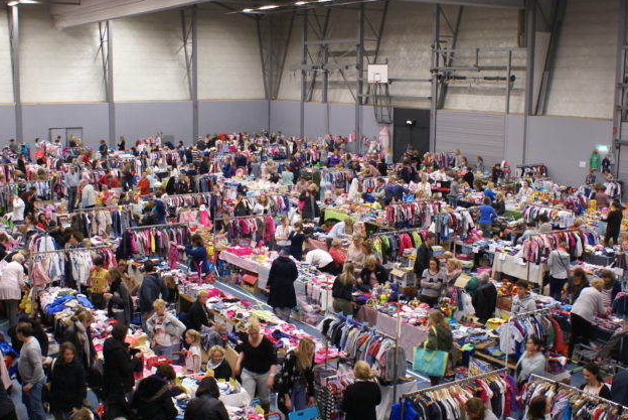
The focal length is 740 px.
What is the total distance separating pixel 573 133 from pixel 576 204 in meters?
5.63

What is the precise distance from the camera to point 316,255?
13.0 meters

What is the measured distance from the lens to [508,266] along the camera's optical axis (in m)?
14.2

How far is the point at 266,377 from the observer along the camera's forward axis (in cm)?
852

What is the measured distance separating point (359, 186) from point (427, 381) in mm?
10654

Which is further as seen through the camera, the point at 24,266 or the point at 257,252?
the point at 257,252

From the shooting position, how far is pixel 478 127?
27.2 meters

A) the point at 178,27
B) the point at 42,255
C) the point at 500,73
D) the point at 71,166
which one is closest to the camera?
the point at 42,255

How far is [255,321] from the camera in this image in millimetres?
8812

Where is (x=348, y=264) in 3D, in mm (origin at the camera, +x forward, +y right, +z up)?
(10830, 502, -790)

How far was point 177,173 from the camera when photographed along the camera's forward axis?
22.4 meters

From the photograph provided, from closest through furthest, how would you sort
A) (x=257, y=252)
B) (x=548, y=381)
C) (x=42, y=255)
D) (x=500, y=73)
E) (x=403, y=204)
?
1. (x=548, y=381)
2. (x=42, y=255)
3. (x=257, y=252)
4. (x=403, y=204)
5. (x=500, y=73)

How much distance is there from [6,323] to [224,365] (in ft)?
17.5

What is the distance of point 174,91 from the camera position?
35371 mm

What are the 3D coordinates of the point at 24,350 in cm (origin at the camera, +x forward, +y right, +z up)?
(816, -321, -155)

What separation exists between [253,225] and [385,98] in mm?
17154

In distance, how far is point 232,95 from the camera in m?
37.5

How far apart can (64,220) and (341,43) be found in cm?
2059

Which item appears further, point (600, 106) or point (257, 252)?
point (600, 106)

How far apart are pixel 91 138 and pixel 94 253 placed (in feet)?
72.4

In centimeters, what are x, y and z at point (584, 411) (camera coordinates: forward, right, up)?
(766, 275, -205)

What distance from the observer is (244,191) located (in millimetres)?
19544

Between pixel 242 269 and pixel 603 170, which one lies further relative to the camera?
pixel 603 170
